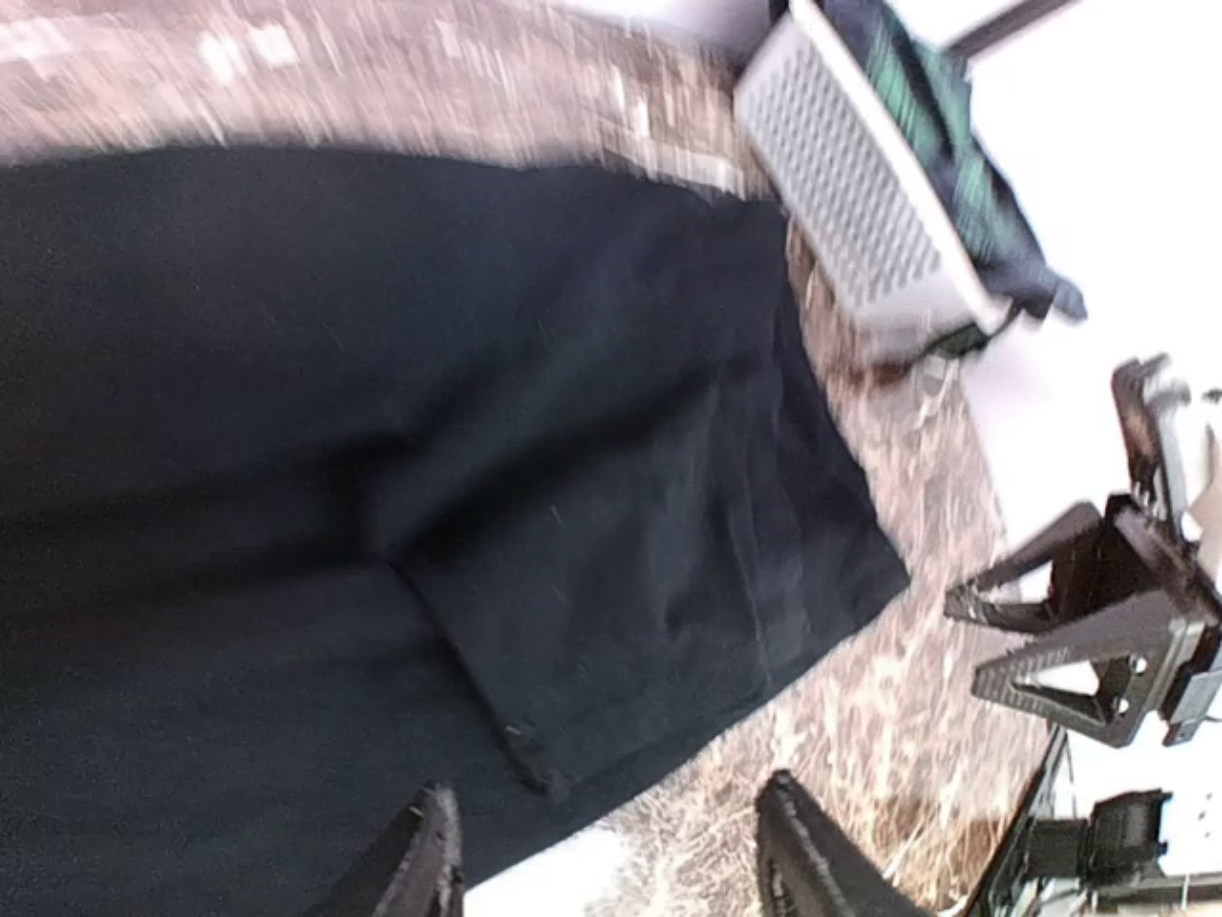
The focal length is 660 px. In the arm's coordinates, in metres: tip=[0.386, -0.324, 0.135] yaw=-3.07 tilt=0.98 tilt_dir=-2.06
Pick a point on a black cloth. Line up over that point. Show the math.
Black cloth: pixel (417, 469)
Where the gripper would land: (371, 749)
Error right in the image: about 0.009 m
Error up in the image: about 0.091 m
Image right, in the arm's axes = (cos(yaw), sin(yaw)) = (cos(-3.07), sin(-3.07)) = (-0.997, -0.072)
Image up, in the arm's axes = (-sin(yaw), cos(yaw)) = (0.072, -0.997)
Move = error right * image right + error up * image up = 0.009 * (-0.997, -0.072) + 0.091 * (0.072, -0.997) = (-0.002, -0.091) m
Goal = tip + move = (0.386, -0.324) + (-0.002, -0.091) = (0.384, -0.415) m
Distance to move = sqrt((-0.002)^2 + (-0.091)^2) = 0.091 m
Lined up before the move (within 0.02 m)? 0.091 >= 0.02, so no
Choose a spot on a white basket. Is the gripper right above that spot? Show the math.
White basket: pixel (833, 151)
Where the gripper would land: (371, 749)
Error right in the image: about 0.234 m
Error up in the image: about 0.339 m
Image right, in the arm's axes = (cos(yaw), sin(yaw)) = (cos(-3.07), sin(-3.07)) = (-0.997, -0.072)
Image up, in the arm's axes = (-sin(yaw), cos(yaw)) = (0.072, -0.997)
Move = error right * image right + error up * image up = 0.234 * (-0.997, -0.072) + 0.339 * (0.072, -0.997) = (-0.209, -0.355) m
Goal = tip + move = (0.386, -0.324) + (-0.209, -0.355) = (0.177, -0.679) m
Distance to move = sqrt((-0.209)^2 + (-0.355)^2) = 0.412 m
Lined up (within 0.02 m)? 0.412 >= 0.02, so no
